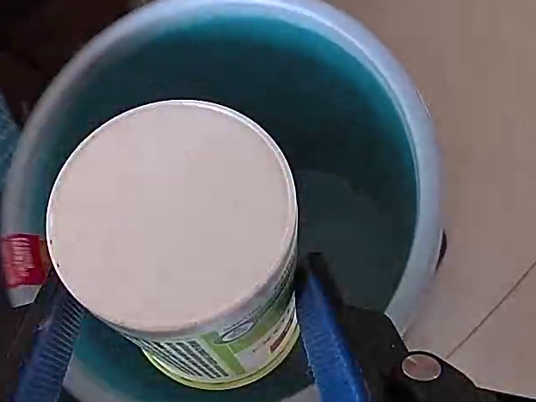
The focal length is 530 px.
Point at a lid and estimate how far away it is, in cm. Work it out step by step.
Location: (171, 219)
Opposite edges: (46, 237), (295, 196)
Size in the image = √((295 - 46)² + (237 - 196)²) = 252 px
Real size ≈ 5.1 cm
Distance from the camera = focal length × real size / size in the image = 530 × 5.1 / 252 = 10.7 cm
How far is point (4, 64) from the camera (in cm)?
69.5
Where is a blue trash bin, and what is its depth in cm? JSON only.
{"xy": [267, 52], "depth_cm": 30.2}
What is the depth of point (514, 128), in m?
0.583
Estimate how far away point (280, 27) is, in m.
0.278
